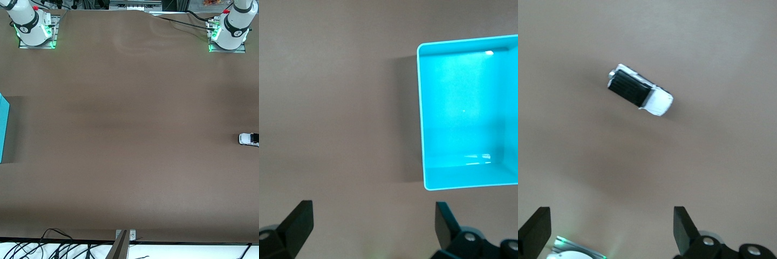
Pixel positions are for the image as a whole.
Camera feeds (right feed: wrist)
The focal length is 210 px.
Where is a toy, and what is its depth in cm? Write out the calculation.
Position in the image: (639, 97)
Endpoints: (609, 73), (668, 109)
Apparent size = sqrt((668 - 609)**2 + (109 - 73)**2) = 69 px
Real size ~ 13.0 cm
Depth = focal length * real size / apparent size = 210 * 13.0 / 69 = 39.6 cm
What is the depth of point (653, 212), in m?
0.537
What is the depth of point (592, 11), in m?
0.379
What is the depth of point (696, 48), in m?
0.384
